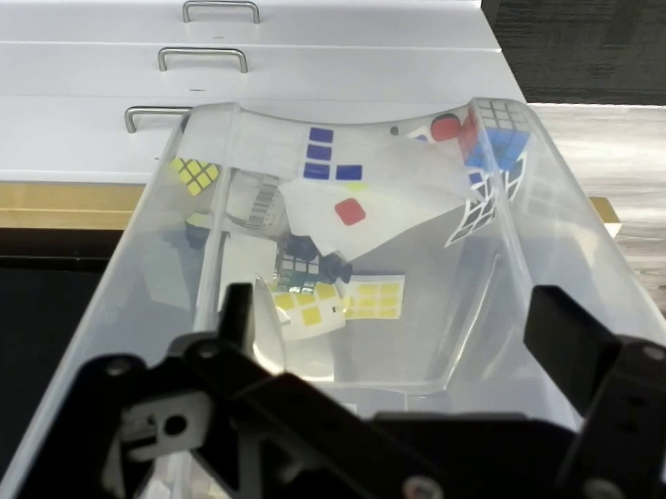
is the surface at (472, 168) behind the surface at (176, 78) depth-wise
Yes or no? No
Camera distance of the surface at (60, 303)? Approx. 422 mm
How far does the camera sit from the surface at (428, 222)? Approx. 307 mm
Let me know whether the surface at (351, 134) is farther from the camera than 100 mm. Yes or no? Yes
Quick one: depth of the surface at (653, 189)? Approx. 1606 mm
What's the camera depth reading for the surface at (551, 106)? Approx. 1396 mm
